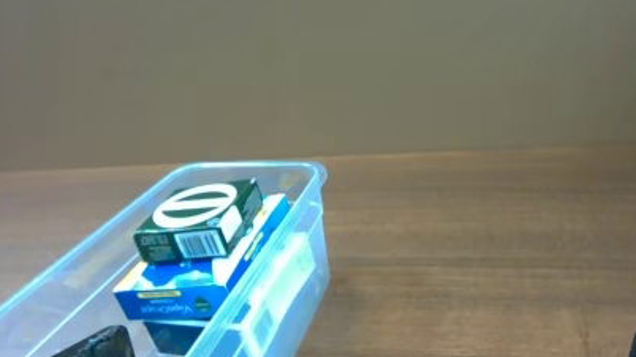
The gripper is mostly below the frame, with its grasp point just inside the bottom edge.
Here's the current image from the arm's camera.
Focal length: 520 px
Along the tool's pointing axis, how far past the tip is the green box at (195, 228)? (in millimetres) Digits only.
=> 203
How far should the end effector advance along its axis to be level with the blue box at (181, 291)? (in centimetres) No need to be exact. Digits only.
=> 18
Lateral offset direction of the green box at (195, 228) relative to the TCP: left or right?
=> left
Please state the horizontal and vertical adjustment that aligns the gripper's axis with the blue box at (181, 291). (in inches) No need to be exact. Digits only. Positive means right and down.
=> -5, 5
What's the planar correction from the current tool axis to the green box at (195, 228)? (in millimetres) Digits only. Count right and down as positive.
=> -127, 98
